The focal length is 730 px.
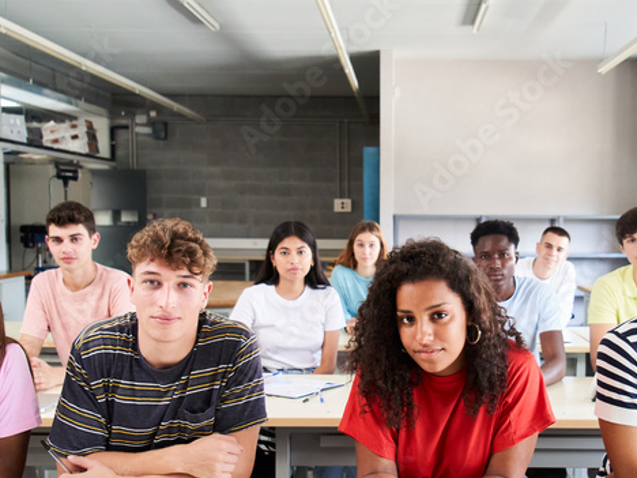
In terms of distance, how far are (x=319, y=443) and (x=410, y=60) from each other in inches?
243

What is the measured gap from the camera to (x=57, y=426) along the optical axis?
1808 millimetres

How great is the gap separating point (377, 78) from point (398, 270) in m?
7.46

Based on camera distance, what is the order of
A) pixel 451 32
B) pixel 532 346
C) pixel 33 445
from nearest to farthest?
pixel 33 445 → pixel 532 346 → pixel 451 32

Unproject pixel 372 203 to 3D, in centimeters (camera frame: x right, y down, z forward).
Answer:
(61, -38, 812)

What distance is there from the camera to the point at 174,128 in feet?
33.8

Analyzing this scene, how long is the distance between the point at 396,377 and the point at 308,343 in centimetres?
186

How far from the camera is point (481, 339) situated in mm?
1638

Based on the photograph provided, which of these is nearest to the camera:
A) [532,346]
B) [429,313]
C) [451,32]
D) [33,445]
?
[429,313]

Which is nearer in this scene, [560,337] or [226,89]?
[560,337]

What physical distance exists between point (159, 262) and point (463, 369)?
78 centimetres

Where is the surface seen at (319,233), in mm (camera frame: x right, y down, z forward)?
(32, -63, 10177)

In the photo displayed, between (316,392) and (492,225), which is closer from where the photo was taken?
(316,392)

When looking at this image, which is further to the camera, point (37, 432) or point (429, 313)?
point (37, 432)

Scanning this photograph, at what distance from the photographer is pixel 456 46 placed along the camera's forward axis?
7.40 metres

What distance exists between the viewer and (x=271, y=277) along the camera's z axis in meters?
3.69

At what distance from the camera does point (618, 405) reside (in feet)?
5.28

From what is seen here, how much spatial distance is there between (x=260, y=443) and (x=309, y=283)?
114cm

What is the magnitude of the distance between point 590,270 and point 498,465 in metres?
6.85

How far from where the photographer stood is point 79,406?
179cm

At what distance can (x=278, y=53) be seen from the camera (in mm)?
7948

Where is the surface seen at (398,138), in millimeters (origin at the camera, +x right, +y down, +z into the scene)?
(882, -1085, 8037)

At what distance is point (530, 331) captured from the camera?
10.3 ft
